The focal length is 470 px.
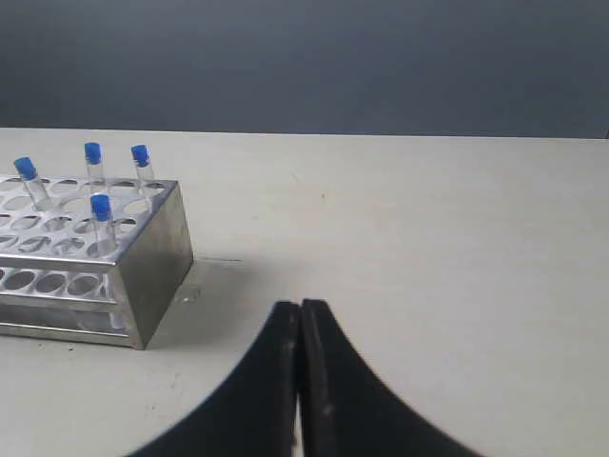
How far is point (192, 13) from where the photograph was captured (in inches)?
27.97

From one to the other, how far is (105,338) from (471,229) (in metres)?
0.340

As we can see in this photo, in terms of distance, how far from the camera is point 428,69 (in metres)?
0.706

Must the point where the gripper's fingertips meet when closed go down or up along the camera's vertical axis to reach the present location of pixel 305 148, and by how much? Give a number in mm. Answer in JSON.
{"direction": "up", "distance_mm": 114}

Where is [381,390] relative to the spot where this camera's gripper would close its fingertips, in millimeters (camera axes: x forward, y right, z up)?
(-43, 13, 2)

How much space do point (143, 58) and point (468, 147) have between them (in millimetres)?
519

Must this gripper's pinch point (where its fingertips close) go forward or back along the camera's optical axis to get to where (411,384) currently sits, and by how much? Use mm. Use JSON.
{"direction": "forward", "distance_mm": 197}

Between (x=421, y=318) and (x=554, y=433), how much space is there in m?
0.113

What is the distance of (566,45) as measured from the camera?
659 mm

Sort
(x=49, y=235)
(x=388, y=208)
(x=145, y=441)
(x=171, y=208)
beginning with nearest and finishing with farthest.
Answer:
(x=145, y=441)
(x=49, y=235)
(x=171, y=208)
(x=388, y=208)

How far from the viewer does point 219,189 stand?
553 mm

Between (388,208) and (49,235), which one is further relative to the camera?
(388,208)

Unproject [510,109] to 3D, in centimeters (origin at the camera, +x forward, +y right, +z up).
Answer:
(72.0, 31.5, 14.9)

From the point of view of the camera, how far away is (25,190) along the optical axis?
0.396 metres

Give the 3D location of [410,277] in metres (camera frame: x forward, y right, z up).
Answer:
(0.408, 0.093, -0.060)

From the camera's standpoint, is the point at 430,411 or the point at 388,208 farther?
the point at 388,208

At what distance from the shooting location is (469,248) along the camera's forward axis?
1.441 ft

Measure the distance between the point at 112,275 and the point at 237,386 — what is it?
0.263 meters

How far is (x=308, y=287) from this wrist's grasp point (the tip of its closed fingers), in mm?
285

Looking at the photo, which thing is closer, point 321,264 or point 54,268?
point 54,268

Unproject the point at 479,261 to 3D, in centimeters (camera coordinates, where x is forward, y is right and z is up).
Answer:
(42.2, 15.7, -4.8)

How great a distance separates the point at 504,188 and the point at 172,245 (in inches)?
14.23

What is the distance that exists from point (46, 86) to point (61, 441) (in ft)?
2.243

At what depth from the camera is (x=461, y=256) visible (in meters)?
0.429

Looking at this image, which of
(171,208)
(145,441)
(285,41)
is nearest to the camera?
(145,441)

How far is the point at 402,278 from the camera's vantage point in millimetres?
407

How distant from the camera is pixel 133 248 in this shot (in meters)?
0.329
